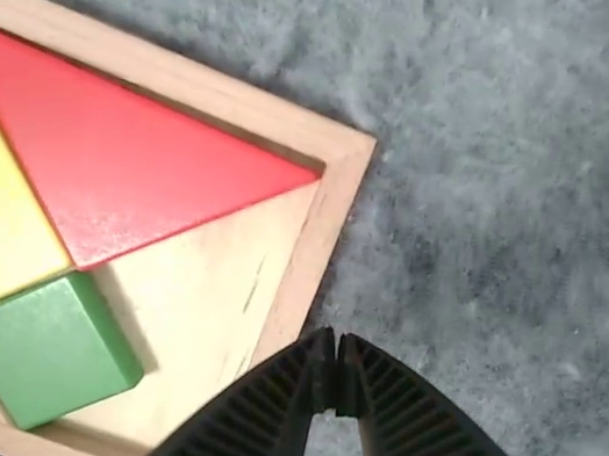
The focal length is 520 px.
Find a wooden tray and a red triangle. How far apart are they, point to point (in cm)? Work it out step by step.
Wooden tray: pixel (216, 297), depth: about 15.1 cm
Red triangle: pixel (126, 173), depth: about 13.6 cm
Gap across the image: about 3.8 cm
Depth gap = 15.1 - 13.6 = 1.5 cm
Total distance = sqrt(gap across the image^2 + depth gap^2) = sqrt(3.8^2 + 1.5^2) = 4.1 cm
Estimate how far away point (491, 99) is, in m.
0.145
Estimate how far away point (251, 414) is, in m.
0.097
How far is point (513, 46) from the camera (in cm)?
14.3
